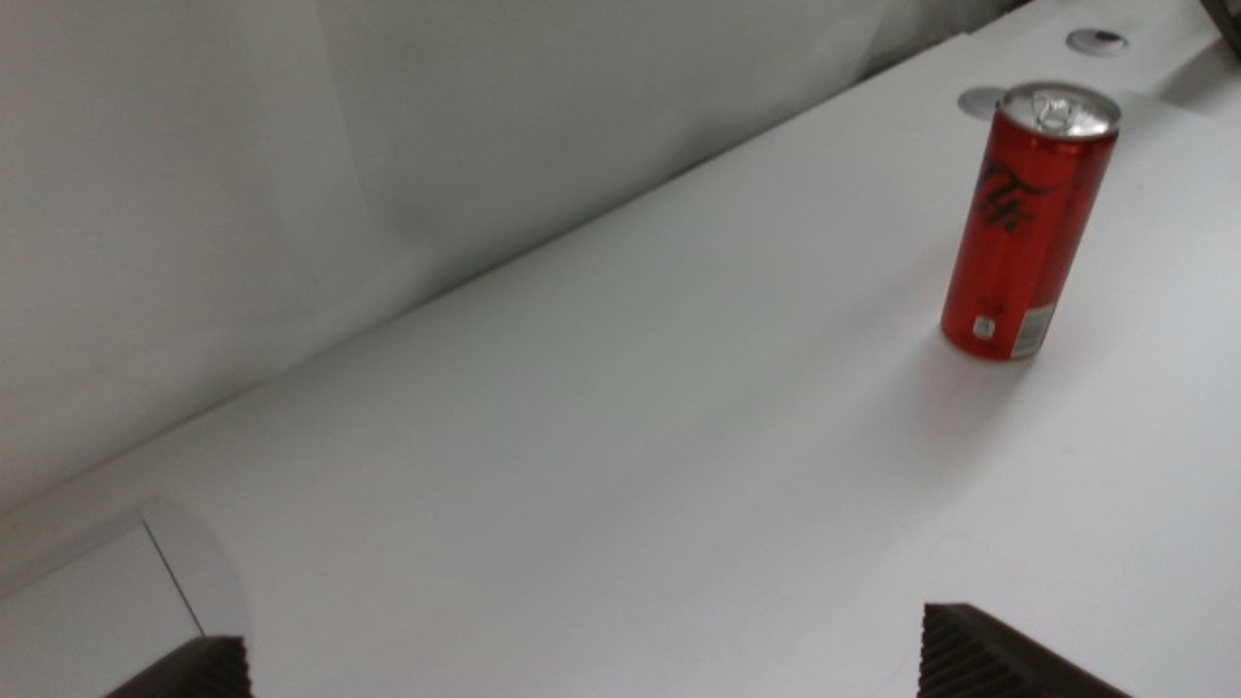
Q: Pushing the round grey grommet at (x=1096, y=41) leftward: does that bring it nearer the image centre?
A: Yes.
Q: To slide the round grey grommet away from the centre of the photo, which side of it should I push, right or left?
A: Left.
